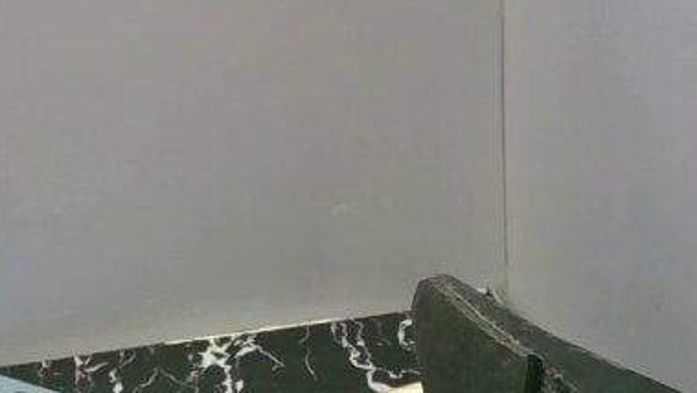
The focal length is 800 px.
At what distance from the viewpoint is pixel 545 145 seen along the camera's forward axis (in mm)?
695

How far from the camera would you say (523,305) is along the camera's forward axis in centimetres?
80.6

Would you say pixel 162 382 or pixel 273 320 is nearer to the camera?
pixel 162 382

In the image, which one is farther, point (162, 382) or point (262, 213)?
point (262, 213)

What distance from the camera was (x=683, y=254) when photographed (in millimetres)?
512

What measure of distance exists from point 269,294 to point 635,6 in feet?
1.452

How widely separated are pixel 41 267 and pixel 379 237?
0.340m

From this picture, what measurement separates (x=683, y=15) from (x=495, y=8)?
0.286 m

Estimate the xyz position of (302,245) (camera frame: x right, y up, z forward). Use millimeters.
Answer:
(-49, -49, 801)

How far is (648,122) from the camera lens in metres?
0.529

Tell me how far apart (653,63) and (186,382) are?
47.1cm

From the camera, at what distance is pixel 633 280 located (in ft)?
1.897

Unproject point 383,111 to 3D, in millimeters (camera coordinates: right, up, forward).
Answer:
(30, 81, 769)

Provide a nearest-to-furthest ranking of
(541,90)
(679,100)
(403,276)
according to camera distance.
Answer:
(679,100) < (541,90) < (403,276)

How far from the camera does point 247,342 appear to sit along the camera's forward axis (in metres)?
0.783

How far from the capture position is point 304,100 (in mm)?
752

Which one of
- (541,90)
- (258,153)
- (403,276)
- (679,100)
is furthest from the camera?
(403,276)

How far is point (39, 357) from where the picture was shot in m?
0.791

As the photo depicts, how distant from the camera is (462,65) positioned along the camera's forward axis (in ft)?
2.513

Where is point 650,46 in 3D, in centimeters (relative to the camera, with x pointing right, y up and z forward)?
(18.1, 9.2, 51.8)

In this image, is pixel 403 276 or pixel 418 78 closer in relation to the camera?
pixel 418 78

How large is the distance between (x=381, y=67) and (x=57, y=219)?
34.3 centimetres

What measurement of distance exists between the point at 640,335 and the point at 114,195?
467 millimetres
